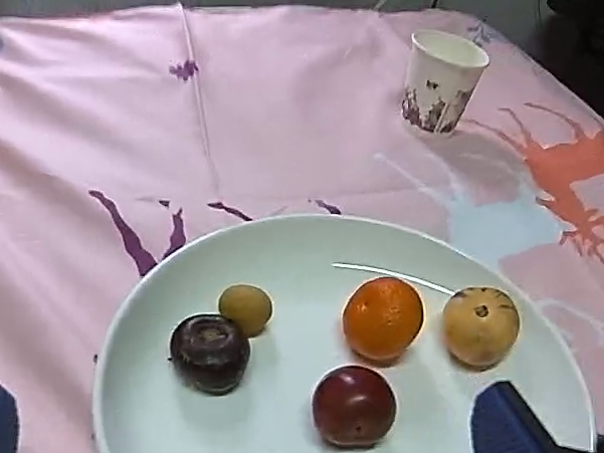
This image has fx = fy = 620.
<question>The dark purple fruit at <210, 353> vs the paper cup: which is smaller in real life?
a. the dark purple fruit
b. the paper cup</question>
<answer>a</answer>
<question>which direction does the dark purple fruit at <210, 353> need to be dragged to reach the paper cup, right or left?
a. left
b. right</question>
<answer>b</answer>
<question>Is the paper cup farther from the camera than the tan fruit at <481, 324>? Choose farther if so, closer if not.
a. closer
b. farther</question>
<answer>b</answer>
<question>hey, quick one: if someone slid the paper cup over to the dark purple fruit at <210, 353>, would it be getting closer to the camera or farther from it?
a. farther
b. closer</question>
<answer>b</answer>
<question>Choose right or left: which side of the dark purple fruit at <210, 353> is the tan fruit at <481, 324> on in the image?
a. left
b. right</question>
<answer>b</answer>
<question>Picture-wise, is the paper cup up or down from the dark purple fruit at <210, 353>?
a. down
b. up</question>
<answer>b</answer>
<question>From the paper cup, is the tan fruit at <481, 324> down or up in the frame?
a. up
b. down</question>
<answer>b</answer>
